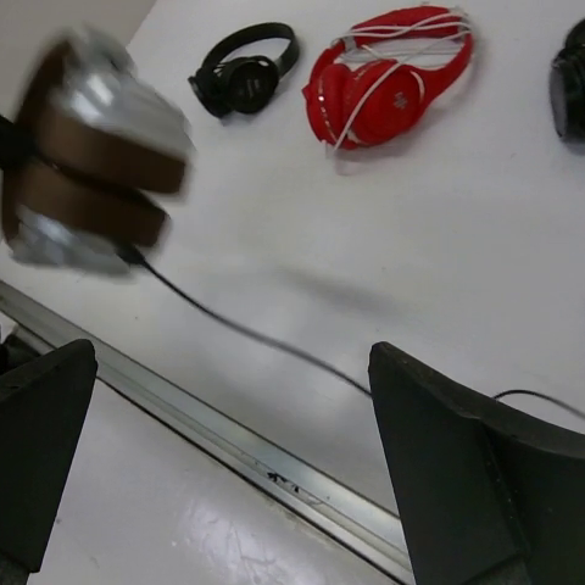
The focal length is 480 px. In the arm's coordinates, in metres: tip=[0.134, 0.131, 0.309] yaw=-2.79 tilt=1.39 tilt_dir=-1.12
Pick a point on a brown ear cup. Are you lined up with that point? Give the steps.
Brown ear cup: at (113, 212)
Spot straight below the gripper: (425, 468)
Offset right in the picture ≈ -0.080 m
Offset up in the picture ≈ 0.094 m
Picture right, in the arm's axes = (cos(yaw), sin(yaw)) = (cos(-2.79), sin(-2.79)) = (-0.939, -0.344)
Picture up, in the arm's axes = (-sin(yaw), cos(yaw)) = (0.344, -0.939)
Move = offset right × picture right + offset up × picture up = -0.080 × (-0.939, -0.344) + 0.094 × (0.344, -0.939) = (0.107, -0.061) m
Target = tip + move = (0.134, 0.131) + (0.107, -0.061) = (0.241, 0.070) m
Distance to move = √(0.107² + (-0.061)²) = 0.123 m
Lined up (within 0.02 m)? 0.123 ≥ 0.02, so no
